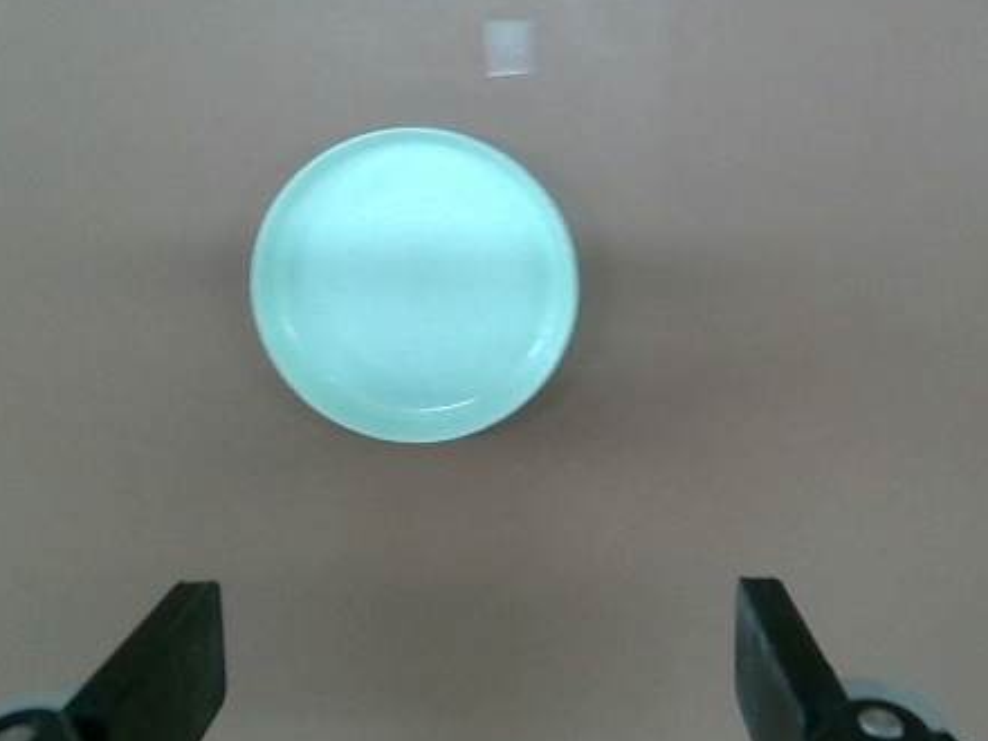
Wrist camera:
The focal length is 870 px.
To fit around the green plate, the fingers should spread 187 millimeters.
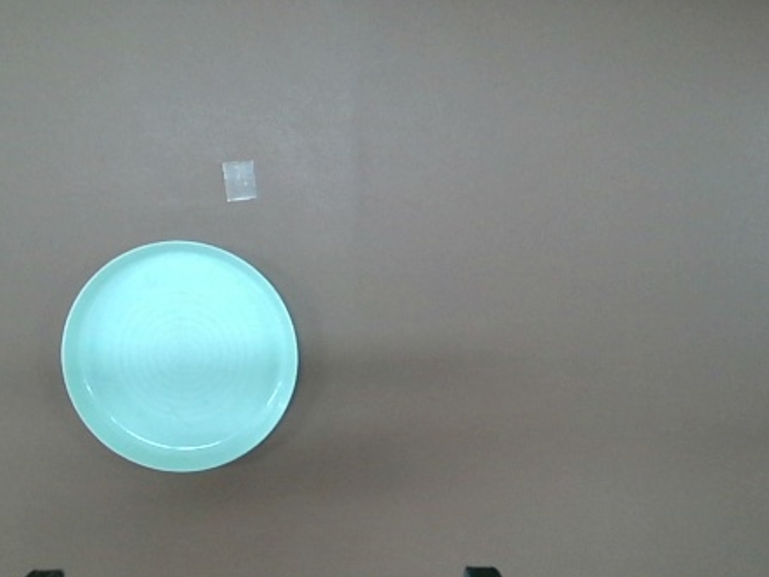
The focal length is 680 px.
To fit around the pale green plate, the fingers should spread 185 millimeters.
